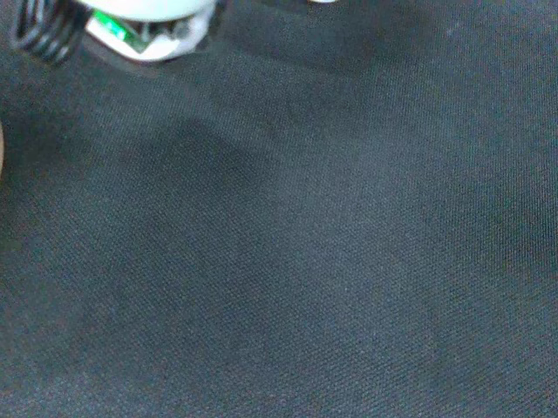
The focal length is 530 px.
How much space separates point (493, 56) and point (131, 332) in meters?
0.13

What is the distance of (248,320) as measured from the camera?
0.12 metres

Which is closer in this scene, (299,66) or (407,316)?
(407,316)

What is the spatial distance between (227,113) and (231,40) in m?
0.02

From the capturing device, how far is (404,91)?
15.1 cm

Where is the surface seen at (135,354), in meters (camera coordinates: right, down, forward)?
(-0.031, 0.031, 0.114)

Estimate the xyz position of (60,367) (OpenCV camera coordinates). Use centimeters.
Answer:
(-4.6, 3.3, 11.1)

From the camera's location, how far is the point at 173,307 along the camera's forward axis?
0.12m

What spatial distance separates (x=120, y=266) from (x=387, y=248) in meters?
0.06

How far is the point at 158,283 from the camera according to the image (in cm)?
12.0

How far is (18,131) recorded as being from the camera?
13.0cm

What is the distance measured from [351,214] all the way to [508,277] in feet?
0.14

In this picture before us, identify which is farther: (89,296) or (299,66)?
(299,66)

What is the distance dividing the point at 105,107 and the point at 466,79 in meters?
0.10

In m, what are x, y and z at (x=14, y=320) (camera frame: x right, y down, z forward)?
(-0.056, 0.023, 0.113)

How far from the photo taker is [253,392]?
114 mm

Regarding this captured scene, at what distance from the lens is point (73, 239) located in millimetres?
122

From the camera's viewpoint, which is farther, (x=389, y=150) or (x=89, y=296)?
(x=389, y=150)

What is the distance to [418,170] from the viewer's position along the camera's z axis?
14.2cm

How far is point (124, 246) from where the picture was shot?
0.12 meters

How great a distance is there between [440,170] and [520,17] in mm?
65
